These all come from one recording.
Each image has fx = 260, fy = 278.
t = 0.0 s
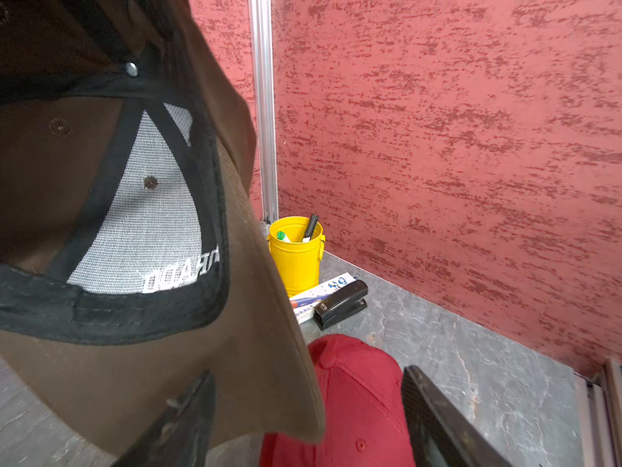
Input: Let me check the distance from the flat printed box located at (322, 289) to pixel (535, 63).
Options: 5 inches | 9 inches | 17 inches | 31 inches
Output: 17 inches
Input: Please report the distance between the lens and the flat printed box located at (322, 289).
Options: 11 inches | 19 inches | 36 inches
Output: 19 inches
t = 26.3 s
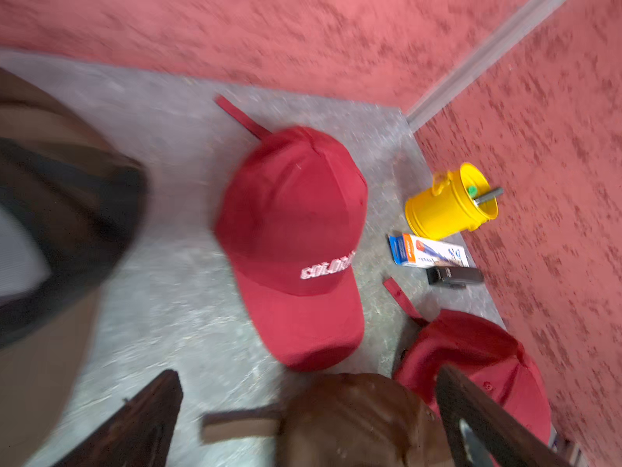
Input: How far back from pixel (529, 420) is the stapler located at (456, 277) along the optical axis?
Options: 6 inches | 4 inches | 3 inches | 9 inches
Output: 6 inches
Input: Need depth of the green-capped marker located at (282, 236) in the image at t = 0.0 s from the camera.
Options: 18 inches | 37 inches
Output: 18 inches
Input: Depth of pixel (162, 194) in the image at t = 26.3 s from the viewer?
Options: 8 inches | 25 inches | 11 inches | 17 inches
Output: 11 inches
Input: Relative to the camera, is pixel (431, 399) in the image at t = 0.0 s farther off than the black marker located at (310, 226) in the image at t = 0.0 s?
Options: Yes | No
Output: No
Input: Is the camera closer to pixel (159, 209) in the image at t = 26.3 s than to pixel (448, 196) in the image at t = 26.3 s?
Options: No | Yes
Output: Yes
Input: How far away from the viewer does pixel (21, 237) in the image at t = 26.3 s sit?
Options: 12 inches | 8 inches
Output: 8 inches
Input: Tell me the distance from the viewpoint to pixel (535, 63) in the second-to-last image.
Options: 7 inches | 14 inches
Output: 14 inches
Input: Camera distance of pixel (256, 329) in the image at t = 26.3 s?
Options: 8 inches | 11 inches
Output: 11 inches
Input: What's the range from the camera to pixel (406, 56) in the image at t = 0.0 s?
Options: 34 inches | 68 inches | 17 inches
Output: 17 inches
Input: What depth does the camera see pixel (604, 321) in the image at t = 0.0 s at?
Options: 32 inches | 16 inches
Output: 16 inches
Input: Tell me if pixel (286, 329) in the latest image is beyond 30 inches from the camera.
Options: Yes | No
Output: No
